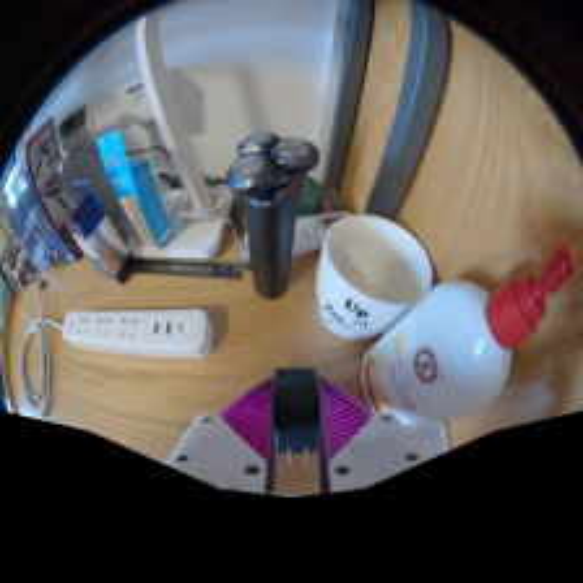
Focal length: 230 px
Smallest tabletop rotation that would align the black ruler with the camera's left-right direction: 3°
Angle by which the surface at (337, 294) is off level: 89°
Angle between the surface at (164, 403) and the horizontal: 0°
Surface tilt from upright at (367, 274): 58°
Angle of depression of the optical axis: 58°
